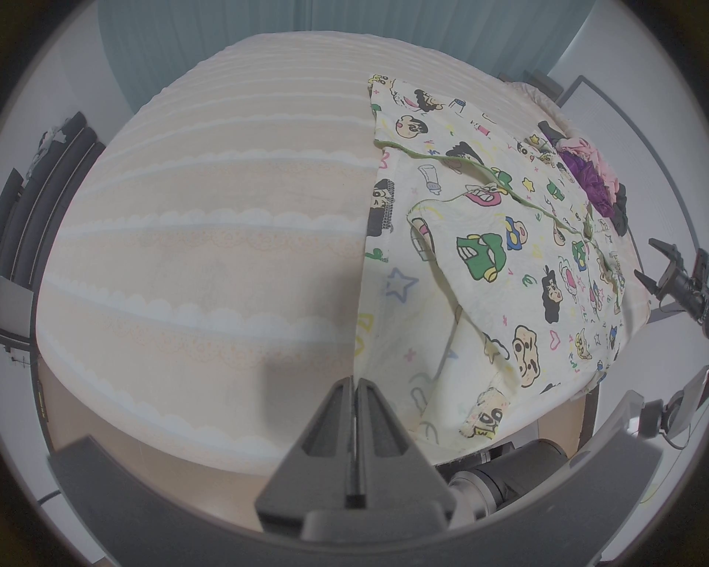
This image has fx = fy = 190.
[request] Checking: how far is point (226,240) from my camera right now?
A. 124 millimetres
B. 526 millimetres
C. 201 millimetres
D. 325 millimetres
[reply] A. 124 millimetres
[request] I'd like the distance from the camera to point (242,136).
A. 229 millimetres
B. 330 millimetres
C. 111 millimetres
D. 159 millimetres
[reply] D. 159 millimetres
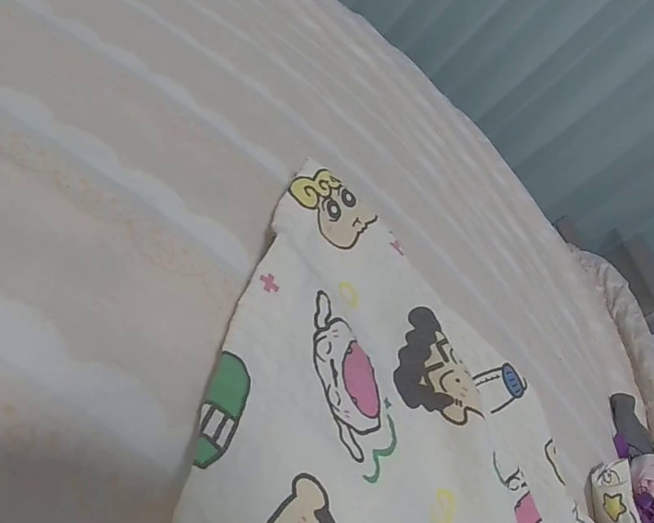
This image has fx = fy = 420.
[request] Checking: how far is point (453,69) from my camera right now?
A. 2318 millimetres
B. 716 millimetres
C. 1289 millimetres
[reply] C. 1289 millimetres
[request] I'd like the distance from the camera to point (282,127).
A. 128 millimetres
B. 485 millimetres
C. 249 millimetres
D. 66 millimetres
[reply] C. 249 millimetres
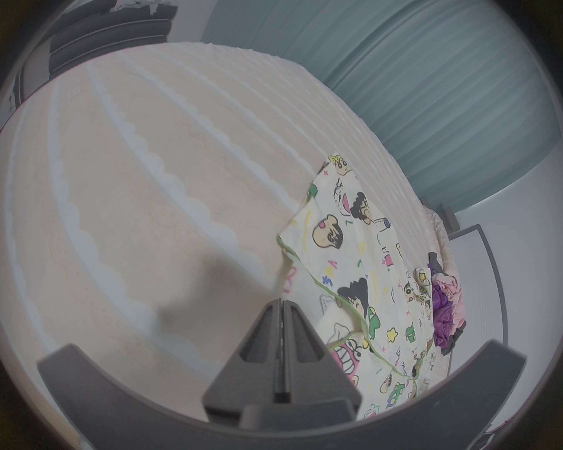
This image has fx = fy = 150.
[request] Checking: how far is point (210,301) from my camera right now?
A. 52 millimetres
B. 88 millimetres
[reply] B. 88 millimetres
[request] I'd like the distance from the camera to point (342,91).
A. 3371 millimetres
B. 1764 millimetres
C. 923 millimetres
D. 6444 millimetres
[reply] C. 923 millimetres
